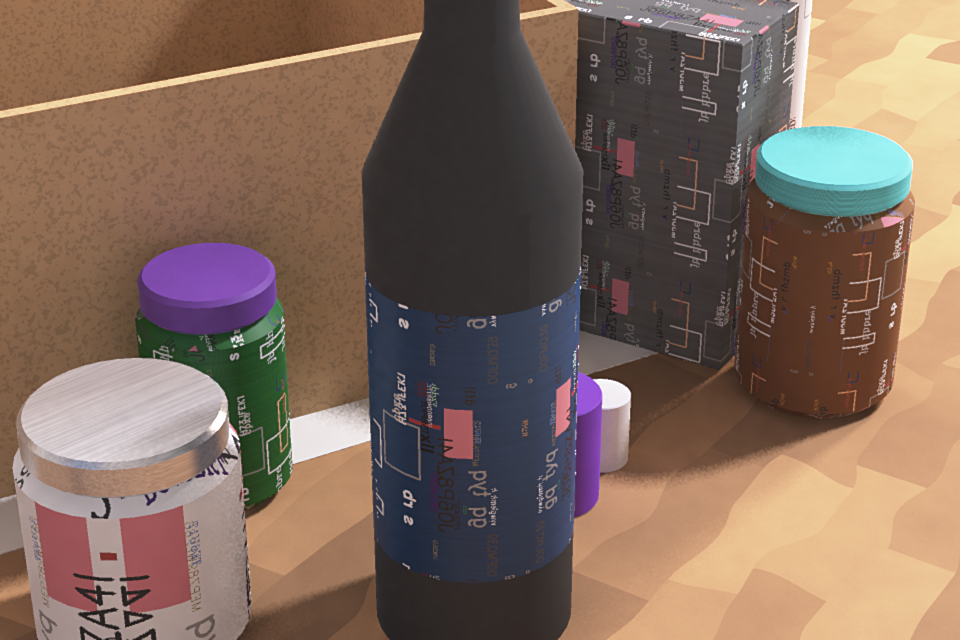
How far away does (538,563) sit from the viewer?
690 millimetres

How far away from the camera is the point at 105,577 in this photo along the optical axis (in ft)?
2.187

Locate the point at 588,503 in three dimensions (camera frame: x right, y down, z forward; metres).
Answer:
(0.045, 0.077, 0.791)

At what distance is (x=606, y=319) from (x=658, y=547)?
0.567 ft

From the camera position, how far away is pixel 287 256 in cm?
81.8

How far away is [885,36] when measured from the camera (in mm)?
1288

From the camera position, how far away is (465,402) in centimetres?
64.7

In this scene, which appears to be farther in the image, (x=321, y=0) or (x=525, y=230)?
(x=321, y=0)

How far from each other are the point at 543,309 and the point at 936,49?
28.00 inches

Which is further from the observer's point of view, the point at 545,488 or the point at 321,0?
the point at 321,0

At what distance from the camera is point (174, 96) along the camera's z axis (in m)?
0.760

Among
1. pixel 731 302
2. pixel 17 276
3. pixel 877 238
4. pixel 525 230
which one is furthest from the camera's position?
pixel 731 302

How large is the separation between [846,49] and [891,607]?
2.009ft

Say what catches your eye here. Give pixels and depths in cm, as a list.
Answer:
- jar [132,505]: 65.6 cm

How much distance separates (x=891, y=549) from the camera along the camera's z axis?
77.0 centimetres

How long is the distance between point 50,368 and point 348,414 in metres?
0.142

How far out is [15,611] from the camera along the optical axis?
28.92 inches

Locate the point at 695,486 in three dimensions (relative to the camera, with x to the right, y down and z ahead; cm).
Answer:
(9.2, 7.1, 81.0)
